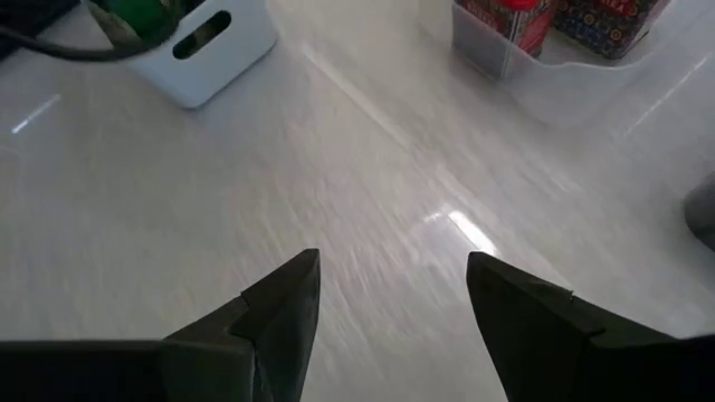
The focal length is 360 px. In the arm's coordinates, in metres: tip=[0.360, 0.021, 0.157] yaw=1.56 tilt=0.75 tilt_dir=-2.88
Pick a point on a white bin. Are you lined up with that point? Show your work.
White bin: pixel (190, 78)
Where the gripper would land, going straight down: (431, 307)
Error right in the picture ≈ -0.201 m
Error up in the picture ≈ 0.200 m
Picture right, in the arm's axes = (cos(yaw), sin(yaw)) = (cos(1.56), sin(1.56)) = (0.011, 1.000)
Picture up, in the arm's axes = (-sin(yaw), cos(yaw)) = (-1.000, 0.011)
Move = error right × picture right + error up × picture up = -0.201 × (0.011, 1.000) + 0.200 × (-1.000, 0.011) = (-0.202, -0.199) m
New position = tip + move = (0.360, 0.021) + (-0.202, -0.199) = (0.158, -0.178) m
Distance to move = √((-0.202)² + (-0.199)²) = 0.284 m
Lined up (within 0.02 m)? 0.284 ≥ 0.02, so no
